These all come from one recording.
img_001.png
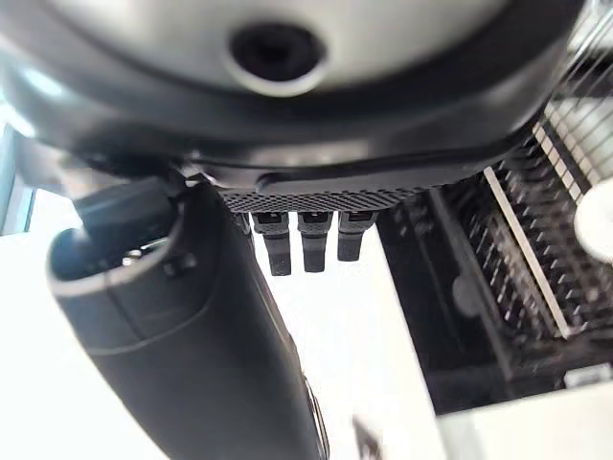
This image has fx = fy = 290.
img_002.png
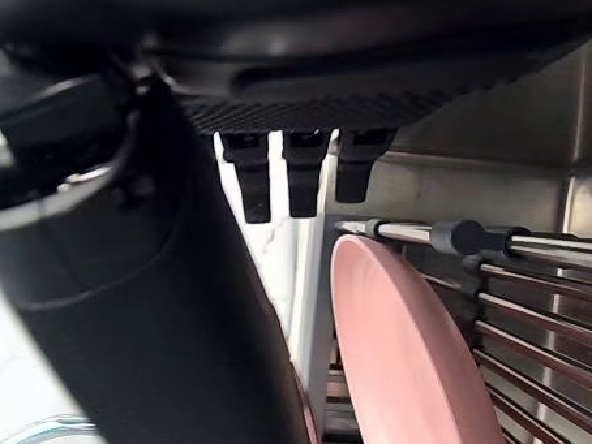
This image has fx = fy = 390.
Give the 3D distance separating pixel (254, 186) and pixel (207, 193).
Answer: ~95 mm.
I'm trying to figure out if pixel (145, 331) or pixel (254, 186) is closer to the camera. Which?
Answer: Pixel (145, 331).
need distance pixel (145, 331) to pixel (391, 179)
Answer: ~349 mm.
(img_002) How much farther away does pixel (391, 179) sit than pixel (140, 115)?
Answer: ~332 mm.
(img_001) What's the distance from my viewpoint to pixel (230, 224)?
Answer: ~66 mm.
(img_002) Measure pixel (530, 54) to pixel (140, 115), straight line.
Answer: ~59 mm.
